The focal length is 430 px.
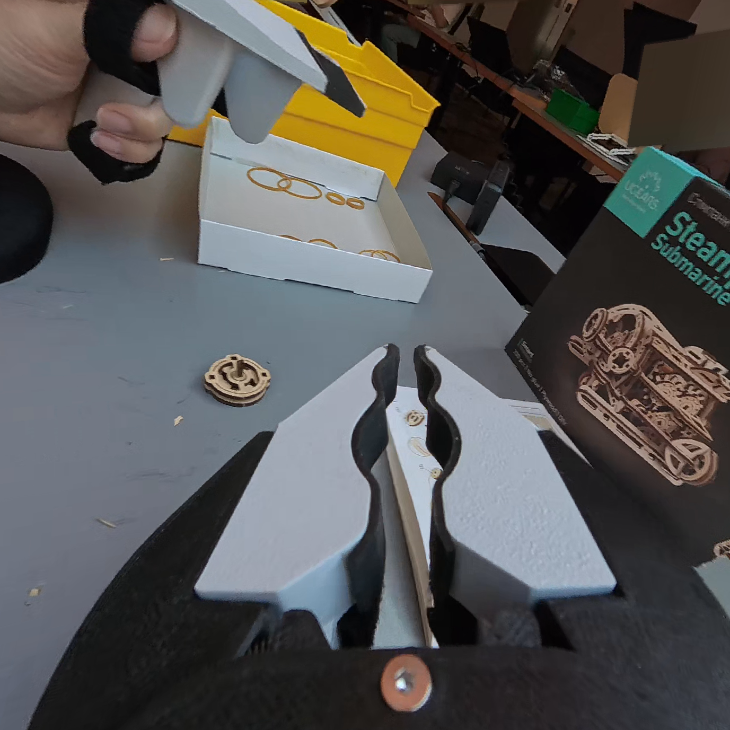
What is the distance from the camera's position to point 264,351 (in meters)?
0.267

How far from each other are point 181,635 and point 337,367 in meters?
0.221

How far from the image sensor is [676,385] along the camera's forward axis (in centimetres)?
22.4

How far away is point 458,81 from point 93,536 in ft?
9.542

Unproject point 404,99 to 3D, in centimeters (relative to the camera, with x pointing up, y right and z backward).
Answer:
(26.9, 4.4, -44.6)

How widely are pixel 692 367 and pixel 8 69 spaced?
35.8cm

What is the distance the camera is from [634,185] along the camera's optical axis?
0.250m

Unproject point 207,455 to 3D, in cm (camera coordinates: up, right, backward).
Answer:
(-4.3, -7.2, -20.8)

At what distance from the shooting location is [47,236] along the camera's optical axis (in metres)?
0.274

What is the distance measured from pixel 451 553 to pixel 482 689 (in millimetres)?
22

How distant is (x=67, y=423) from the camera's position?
7.90 inches

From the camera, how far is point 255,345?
0.269 meters

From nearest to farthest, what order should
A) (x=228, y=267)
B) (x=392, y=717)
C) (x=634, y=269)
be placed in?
(x=392, y=717)
(x=634, y=269)
(x=228, y=267)

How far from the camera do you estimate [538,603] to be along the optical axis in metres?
0.059

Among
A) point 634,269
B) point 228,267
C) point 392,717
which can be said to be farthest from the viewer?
point 228,267

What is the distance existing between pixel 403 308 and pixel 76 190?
240 mm

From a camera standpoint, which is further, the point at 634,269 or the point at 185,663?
the point at 634,269

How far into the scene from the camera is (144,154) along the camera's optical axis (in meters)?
0.258

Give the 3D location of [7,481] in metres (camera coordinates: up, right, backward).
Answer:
(-0.045, -0.134, -0.177)

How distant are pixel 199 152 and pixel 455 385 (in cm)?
41.6

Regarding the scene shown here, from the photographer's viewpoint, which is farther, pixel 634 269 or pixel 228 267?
pixel 228 267

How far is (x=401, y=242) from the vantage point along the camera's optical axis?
1.338 feet
